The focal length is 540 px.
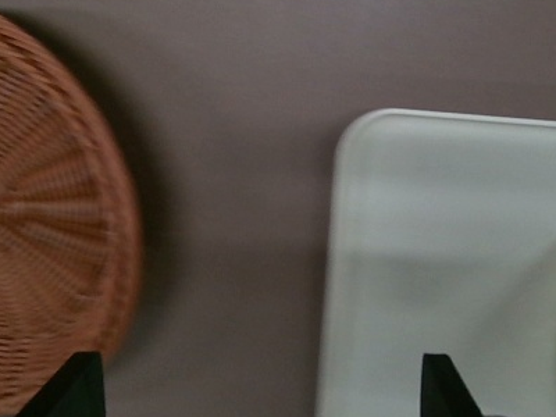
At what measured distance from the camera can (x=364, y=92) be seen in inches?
13.12

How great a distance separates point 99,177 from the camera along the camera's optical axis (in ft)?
1.06

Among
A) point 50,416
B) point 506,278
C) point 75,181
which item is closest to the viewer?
point 50,416

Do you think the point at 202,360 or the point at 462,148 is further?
the point at 202,360

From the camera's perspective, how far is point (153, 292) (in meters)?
0.40

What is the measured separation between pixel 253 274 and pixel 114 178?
0.12m

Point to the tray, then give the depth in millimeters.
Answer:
(442, 264), 352 millimeters

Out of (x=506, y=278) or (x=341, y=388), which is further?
(x=341, y=388)

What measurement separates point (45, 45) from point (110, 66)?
0.158ft

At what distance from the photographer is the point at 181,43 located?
349 mm

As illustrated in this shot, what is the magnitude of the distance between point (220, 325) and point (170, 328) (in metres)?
0.04

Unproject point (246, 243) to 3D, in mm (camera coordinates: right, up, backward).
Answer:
(-21, -24, -378)

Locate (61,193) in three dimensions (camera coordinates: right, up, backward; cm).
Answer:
(-15.0, 1.0, -38.3)

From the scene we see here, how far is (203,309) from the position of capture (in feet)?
1.31

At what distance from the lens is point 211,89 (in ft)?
1.16

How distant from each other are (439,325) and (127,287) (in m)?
0.21

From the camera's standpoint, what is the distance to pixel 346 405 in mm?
397

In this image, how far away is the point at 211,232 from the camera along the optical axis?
0.38 meters
